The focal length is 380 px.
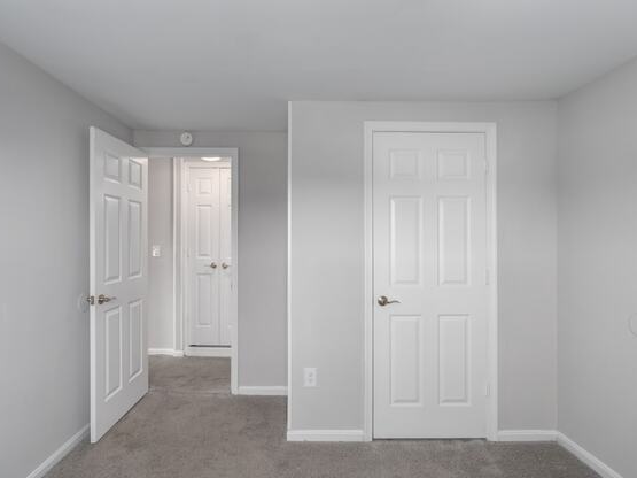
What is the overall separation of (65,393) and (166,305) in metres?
2.11

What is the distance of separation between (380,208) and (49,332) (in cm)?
215

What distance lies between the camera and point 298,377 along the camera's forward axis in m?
2.56

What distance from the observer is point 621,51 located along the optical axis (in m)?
1.93

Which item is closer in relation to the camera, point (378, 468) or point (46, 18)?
point (46, 18)

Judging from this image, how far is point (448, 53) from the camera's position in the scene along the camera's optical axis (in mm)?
1936

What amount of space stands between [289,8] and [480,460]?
2.67 meters

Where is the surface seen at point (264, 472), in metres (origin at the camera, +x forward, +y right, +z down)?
(2.22, -0.32, 1.36)

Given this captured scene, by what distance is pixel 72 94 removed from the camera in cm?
242

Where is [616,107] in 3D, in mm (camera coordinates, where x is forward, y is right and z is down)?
(2136, 1632, -720)

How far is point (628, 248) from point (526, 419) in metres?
1.30

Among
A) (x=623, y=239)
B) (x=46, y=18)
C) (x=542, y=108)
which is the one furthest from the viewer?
(x=542, y=108)

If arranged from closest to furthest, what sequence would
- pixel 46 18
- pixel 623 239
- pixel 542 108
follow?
pixel 46 18, pixel 623 239, pixel 542 108

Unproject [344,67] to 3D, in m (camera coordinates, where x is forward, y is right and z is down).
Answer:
(2.07, 0.14, -0.93)

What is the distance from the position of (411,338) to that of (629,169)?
1547 millimetres

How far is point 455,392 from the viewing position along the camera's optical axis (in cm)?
261

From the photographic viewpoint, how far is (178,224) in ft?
14.5

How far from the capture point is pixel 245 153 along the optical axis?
336cm

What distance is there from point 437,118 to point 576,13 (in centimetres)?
104

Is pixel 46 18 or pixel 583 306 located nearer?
pixel 46 18

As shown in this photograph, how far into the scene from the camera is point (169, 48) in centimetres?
184

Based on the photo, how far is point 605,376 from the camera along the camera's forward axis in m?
2.20

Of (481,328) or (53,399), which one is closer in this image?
(53,399)
